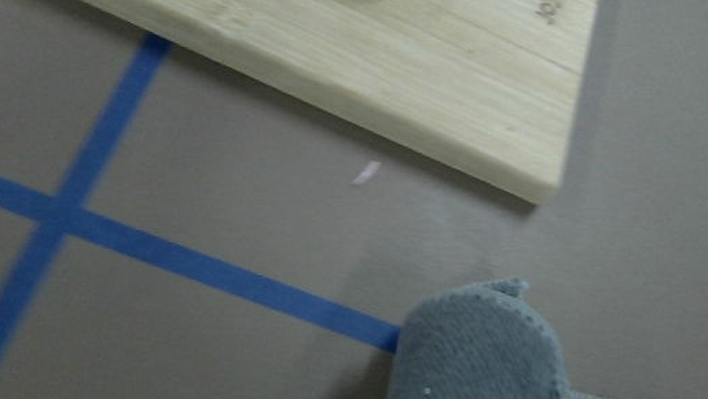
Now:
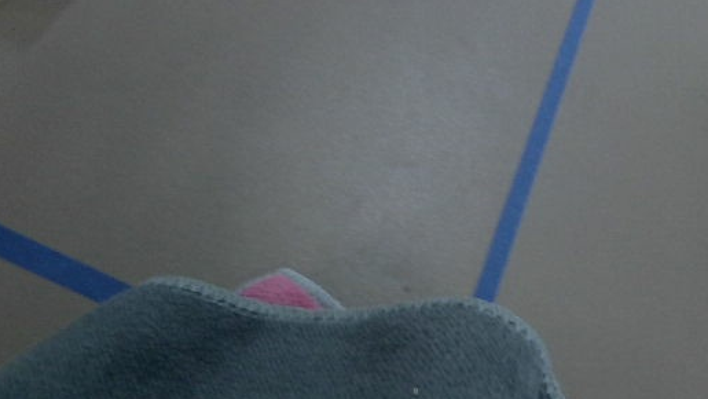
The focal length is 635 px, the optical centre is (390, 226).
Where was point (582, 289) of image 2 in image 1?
out of view
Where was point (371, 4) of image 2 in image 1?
out of view
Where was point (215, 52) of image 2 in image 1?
[704, 216]
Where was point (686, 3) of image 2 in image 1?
out of view
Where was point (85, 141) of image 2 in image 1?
[653, 321]
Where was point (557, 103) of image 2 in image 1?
out of view
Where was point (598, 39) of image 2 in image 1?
out of view
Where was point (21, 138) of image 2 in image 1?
[612, 328]
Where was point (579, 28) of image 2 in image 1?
out of view
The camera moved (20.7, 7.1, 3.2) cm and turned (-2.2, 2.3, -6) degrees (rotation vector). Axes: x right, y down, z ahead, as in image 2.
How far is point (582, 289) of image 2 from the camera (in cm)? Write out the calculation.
Match in image 1: out of view, so can't triangulate
Estimated depth: about 29.3 cm
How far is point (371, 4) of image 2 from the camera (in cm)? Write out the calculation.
Match in image 1: out of view, so can't triangulate
Estimated depth: about 30.5 cm
